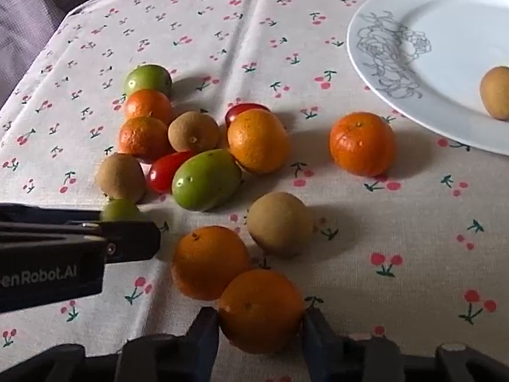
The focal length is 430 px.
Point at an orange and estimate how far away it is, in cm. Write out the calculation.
Position in the image: (262, 307)
Edges: (230, 341), (290, 281)
Apparent size = sqrt((290 - 230)**2 + (341 - 281)**2) = 85 px
True size ~ 2.8 cm
Depth = focal length * true size / apparent size = 430 * 2.8 / 85 = 14.2 cm
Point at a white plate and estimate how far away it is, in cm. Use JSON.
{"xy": [423, 43], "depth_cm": 25.3}
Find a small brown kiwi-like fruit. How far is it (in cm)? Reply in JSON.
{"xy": [120, 179], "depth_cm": 22.5}
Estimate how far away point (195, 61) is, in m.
0.308
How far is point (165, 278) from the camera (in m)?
0.201
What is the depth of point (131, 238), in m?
0.180
